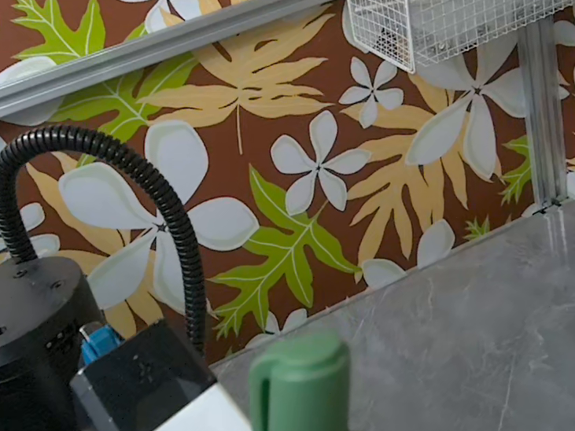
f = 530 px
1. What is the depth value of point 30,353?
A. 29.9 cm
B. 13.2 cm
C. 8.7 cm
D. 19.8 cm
D
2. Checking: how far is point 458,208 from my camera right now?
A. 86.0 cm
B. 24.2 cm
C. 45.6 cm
A
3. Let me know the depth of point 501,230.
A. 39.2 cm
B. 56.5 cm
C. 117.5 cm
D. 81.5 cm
D
